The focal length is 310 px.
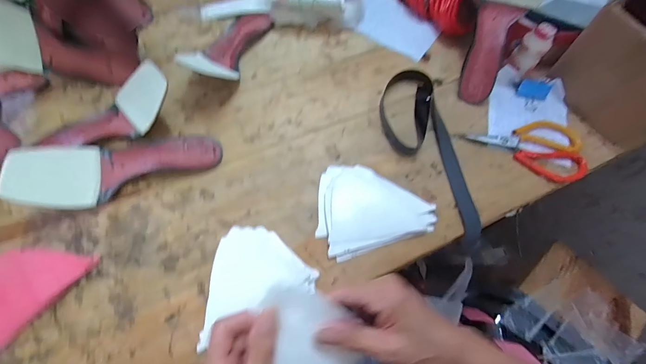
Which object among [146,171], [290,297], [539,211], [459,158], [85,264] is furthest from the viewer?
[539,211]

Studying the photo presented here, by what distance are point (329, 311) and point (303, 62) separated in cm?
43.8

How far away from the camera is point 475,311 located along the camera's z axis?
56.1 centimetres

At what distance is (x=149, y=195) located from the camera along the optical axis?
16.82 inches

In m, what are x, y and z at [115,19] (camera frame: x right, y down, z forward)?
(-0.349, -0.273, 0.515)

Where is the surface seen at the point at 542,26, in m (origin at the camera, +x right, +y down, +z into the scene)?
(0.369, -0.261, 0.517)

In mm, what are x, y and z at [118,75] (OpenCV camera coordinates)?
(-339, -176, 508)

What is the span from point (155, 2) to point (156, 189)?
0.416m

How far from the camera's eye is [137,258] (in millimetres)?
389

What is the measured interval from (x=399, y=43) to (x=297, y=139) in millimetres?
298

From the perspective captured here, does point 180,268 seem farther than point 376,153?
No

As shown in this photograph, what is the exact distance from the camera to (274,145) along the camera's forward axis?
47.5 cm

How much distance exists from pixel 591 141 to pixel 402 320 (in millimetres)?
497

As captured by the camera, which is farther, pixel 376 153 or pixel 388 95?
pixel 388 95

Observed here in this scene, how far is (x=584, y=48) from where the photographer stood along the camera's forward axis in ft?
1.659

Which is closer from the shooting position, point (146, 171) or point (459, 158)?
point (146, 171)

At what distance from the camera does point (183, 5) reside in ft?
2.001

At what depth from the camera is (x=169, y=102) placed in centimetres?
50.2

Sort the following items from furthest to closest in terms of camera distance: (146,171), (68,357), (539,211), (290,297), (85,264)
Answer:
(539,211) > (146,171) > (85,264) > (68,357) > (290,297)

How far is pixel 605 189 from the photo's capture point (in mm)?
790

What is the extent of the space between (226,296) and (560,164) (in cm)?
52.9

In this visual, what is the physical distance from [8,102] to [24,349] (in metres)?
0.391

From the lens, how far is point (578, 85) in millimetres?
531
